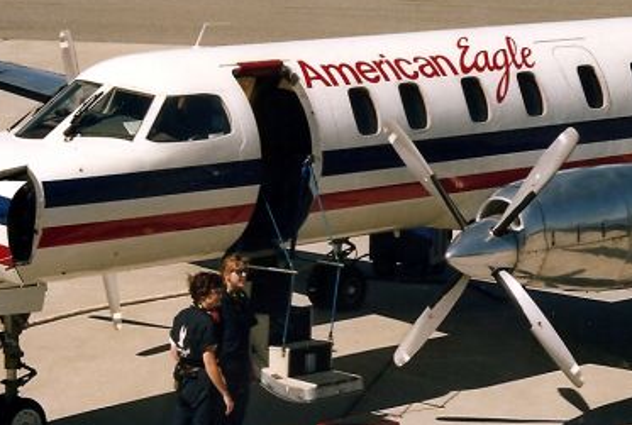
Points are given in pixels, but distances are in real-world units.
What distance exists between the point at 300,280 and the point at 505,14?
20072 mm

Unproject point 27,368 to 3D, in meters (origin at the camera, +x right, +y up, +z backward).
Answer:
(-2.52, -1.36, -15.17)

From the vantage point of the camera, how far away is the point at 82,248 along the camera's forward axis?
14927 mm

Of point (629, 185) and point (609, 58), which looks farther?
point (609, 58)

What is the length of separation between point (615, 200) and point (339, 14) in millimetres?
24307

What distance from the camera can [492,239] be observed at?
48.4 feet

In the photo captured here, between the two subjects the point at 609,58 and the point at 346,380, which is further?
the point at 609,58

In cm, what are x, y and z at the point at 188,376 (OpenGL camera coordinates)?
(-99, -128, -1356)

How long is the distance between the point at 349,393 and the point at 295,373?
2.97ft

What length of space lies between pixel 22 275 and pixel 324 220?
3269 millimetres

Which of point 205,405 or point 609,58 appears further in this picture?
point 609,58

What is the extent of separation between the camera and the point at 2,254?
46.8 feet

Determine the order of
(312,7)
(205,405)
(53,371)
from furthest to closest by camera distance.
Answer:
(312,7) > (53,371) > (205,405)

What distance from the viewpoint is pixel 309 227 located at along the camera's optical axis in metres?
16.5

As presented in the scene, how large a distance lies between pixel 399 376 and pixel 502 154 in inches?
98.5

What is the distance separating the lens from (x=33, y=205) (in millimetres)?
14568

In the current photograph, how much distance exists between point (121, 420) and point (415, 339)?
273 centimetres

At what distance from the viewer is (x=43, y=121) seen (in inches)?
615

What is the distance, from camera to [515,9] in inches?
1573

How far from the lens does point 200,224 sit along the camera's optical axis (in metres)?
15.6

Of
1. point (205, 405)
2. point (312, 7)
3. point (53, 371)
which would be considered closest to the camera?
point (205, 405)

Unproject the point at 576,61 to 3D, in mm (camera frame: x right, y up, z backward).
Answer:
(2693, 1555, -18111)

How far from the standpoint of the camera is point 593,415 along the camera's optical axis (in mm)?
15790
